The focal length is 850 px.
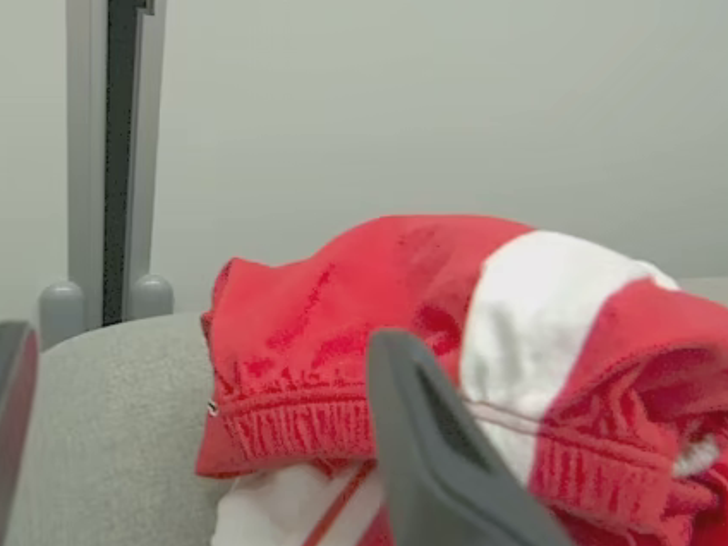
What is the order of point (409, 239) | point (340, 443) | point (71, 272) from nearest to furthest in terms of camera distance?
point (340, 443)
point (409, 239)
point (71, 272)

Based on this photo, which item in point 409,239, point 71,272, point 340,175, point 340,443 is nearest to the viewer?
point 340,443

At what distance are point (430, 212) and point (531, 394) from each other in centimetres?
66.1

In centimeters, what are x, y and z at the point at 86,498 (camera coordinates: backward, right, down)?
(-32.3, -11.2, 9.1)

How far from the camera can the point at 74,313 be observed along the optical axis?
715mm

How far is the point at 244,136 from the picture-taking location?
0.721 metres

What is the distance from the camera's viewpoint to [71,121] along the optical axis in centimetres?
64.7

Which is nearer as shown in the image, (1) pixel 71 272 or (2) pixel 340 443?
(2) pixel 340 443

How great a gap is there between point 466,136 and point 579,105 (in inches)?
4.83

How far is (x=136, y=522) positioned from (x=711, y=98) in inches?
31.99

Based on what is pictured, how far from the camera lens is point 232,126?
71.1 cm

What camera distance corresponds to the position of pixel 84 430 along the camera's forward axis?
364mm

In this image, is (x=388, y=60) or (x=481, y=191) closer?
(x=388, y=60)

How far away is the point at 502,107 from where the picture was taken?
826 millimetres

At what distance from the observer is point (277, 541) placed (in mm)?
247

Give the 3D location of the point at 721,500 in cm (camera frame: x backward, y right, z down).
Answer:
(-25.5, 9.9, 6.5)

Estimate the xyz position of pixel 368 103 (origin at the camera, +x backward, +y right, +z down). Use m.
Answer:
(-0.760, 0.000, -0.149)

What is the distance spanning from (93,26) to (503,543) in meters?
0.625

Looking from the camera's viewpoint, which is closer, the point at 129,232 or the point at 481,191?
the point at 129,232

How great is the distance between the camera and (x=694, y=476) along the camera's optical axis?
9.88 inches

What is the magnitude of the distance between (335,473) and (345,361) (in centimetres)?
4.8

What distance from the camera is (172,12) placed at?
0.646 m

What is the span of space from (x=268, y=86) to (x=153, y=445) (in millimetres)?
430
